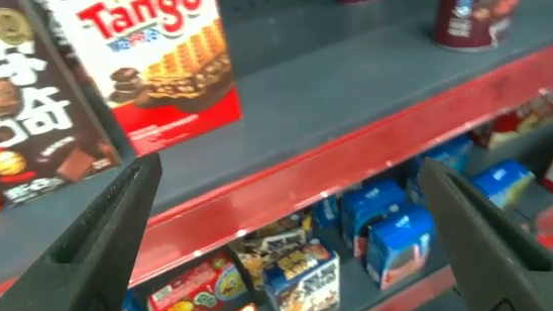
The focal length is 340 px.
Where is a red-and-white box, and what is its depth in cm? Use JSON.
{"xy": [149, 44], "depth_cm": 22.8}
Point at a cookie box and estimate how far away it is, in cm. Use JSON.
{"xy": [401, 236], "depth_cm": 52.4}
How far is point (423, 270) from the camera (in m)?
0.607
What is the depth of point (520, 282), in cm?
7.3
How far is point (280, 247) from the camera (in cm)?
53.0
